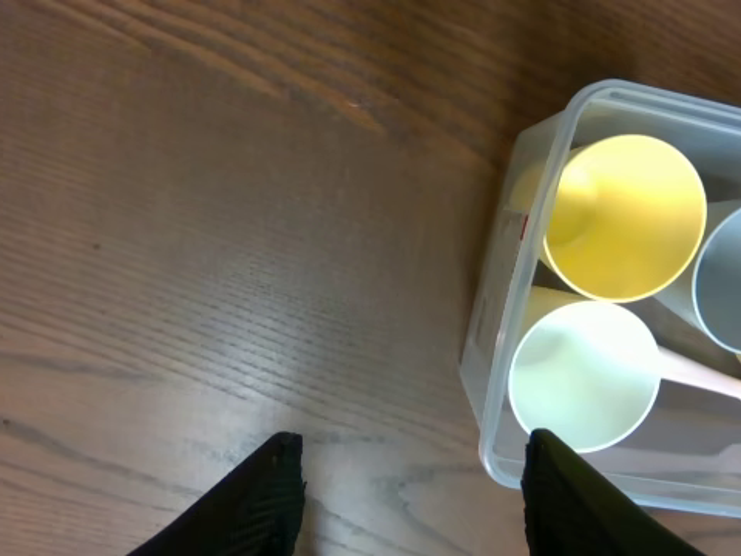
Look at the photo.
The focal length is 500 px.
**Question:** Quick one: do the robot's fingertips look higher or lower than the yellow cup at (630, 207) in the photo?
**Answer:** Lower

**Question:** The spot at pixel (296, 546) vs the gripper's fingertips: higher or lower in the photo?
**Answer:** Lower

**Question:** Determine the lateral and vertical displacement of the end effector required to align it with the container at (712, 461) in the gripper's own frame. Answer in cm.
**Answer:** 22.5 cm right / 20.5 cm down

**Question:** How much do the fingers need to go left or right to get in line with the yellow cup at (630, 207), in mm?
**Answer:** 123 mm right

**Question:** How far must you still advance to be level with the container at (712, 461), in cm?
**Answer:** Approximately 19.5 cm

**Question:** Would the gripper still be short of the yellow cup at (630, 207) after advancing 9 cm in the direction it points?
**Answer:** Yes

